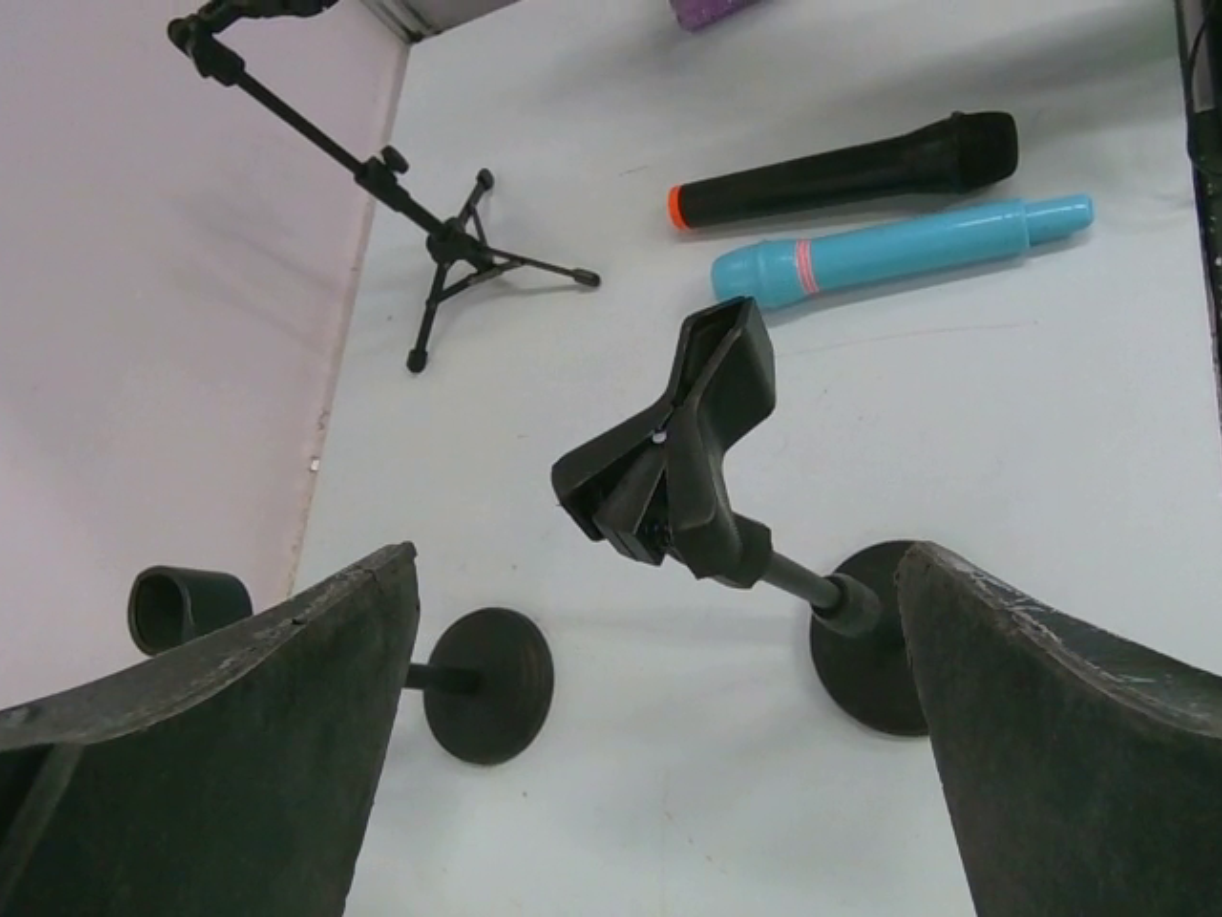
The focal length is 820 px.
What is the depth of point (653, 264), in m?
0.645
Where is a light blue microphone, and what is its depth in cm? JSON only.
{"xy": [779, 272], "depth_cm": 54.8}
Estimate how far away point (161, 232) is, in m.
0.683
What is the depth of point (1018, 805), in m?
0.099
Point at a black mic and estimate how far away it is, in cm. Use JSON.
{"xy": [953, 157], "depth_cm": 50.6}
